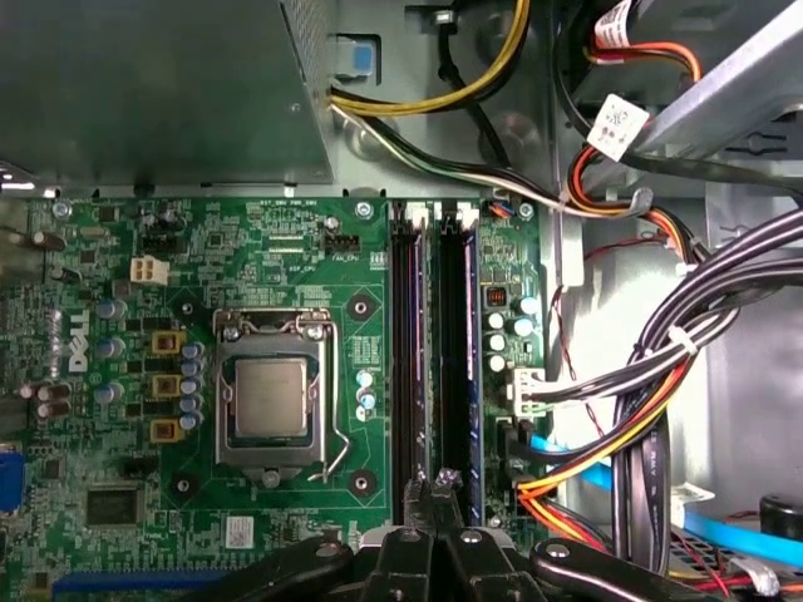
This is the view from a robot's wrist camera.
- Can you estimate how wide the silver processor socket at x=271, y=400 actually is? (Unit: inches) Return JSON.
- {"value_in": 1.2}
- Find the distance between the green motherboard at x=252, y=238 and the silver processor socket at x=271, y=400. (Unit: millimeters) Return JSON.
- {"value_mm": 71}
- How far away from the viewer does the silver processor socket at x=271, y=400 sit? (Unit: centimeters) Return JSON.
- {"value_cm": 20.7}
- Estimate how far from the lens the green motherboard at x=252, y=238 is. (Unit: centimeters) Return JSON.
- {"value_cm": 21.9}
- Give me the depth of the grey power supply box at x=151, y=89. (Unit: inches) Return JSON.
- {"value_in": 5.7}
